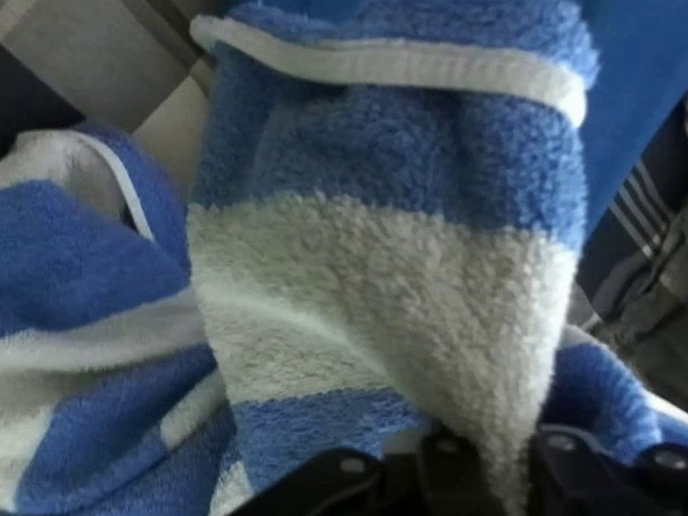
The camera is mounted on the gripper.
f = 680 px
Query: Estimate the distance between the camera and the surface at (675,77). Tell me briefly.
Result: The surface at (675,77) sits about 0.397 meters away.
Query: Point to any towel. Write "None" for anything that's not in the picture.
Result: (376,288)
